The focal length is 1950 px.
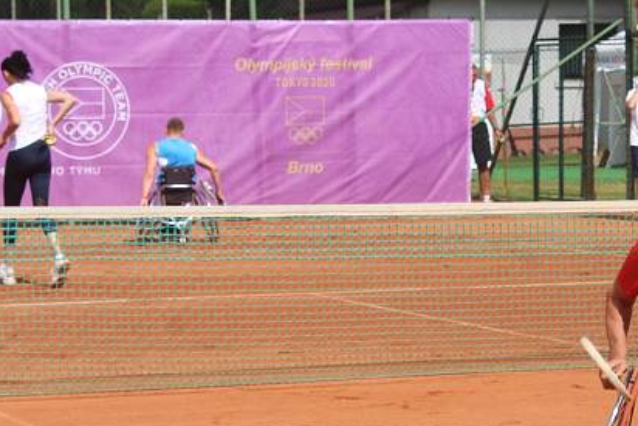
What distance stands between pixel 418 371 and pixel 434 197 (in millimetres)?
10666

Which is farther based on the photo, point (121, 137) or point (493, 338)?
point (121, 137)

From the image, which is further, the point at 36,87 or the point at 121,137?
the point at 121,137

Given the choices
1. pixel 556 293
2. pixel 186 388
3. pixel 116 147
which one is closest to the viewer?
pixel 186 388

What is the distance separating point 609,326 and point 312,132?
14641 millimetres

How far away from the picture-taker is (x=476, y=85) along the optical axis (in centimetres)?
2412

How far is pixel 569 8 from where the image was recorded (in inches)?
1834

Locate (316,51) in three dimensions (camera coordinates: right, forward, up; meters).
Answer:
(-0.03, 22.18, 1.82)

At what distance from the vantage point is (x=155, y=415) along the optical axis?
33.5ft

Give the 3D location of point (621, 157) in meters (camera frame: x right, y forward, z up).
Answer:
(5.63, 36.29, 1.04)

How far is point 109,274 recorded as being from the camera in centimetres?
1585

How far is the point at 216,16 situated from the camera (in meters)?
69.3

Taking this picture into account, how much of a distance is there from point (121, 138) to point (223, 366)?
9.82 meters

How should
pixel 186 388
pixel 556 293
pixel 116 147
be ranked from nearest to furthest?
1. pixel 186 388
2. pixel 556 293
3. pixel 116 147

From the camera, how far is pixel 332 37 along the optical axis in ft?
72.9

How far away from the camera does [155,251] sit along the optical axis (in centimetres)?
1553

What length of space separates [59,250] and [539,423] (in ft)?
20.8

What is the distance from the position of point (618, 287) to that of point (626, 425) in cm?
68

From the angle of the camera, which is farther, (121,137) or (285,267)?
(121,137)

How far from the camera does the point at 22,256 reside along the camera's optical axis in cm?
1478

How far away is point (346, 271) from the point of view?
16475mm

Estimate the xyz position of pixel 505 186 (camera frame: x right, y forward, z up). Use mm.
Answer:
(2662, 27867, 376)

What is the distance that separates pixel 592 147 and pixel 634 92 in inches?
62.8
